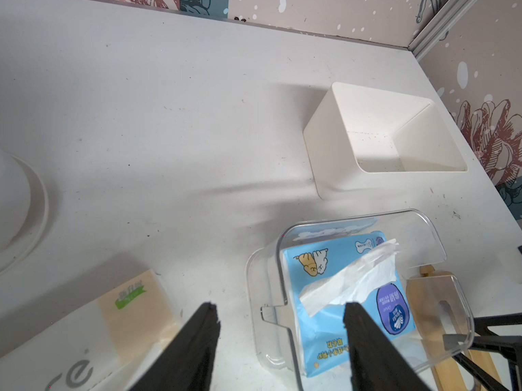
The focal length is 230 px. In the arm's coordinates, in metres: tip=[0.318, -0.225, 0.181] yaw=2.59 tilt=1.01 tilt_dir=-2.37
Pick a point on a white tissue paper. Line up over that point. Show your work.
White tissue paper: at (344, 287)
Going straight down, the gripper lands at: (221, 313)
Gap right in the picture ≈ 0.082 m
Gap up in the picture ≈ 0.017 m
Picture right, in the arm's axes = (cos(yaw), sin(yaw)) = (cos(2.59), sin(2.59)) = (-0.852, 0.524)
Picture up, in the arm's axes = (-sin(yaw), cos(yaw)) = (-0.524, -0.852)
Move = gap right × picture right + gap up × picture up = 0.082 × (-0.852, 0.524) + 0.017 × (-0.524, -0.852) = (-0.079, 0.028) m
New position = tip + move = (0.318, -0.225) + (-0.079, 0.028) = (0.239, -0.197) m
Length of the move = √((-0.079)² + 0.028²) = 0.084 m
Lined up before moving (within 0.02 m)? 0.084 ≥ 0.02, so no
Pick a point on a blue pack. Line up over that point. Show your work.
Blue pack: at (315, 260)
Going straight down, the gripper lands at: (221, 313)
Gap right in the picture ≈ 0.075 m
Gap up in the picture ≈ 0.043 m
Picture right, in the arm's axes = (cos(yaw), sin(yaw)) = (cos(2.59), sin(2.59)) = (-0.852, 0.524)
Picture up, in the arm's axes = (-sin(yaw), cos(yaw)) = (-0.524, -0.852)
Move = gap right × picture right + gap up × picture up = 0.075 × (-0.852, 0.524) + 0.043 × (-0.524, -0.852) = (-0.086, 0.003) m
New position = tip + move = (0.318, -0.225) + (-0.086, 0.003) = (0.232, -0.222) m
Length of the move = √((-0.086)² + 0.003²) = 0.086 m
Lined up before moving (within 0.02 m)? 0.086 ≥ 0.02, so no
